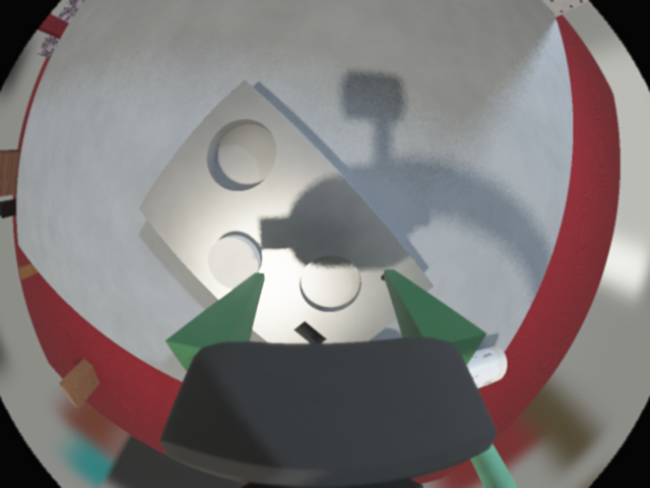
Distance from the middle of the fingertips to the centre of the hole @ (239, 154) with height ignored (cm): 9.3
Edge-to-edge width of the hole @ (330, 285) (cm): 4.6
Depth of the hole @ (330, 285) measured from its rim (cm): 0.5
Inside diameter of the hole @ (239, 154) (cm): 5.2
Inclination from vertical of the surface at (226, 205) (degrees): 90
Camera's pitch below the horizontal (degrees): 77
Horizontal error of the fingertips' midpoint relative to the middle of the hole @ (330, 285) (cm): 2.1
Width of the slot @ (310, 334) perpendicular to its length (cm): 1.3
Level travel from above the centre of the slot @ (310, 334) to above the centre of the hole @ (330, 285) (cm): 4.7
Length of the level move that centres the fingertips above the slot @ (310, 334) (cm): 6.5
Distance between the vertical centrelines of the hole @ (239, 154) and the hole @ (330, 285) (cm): 11.3
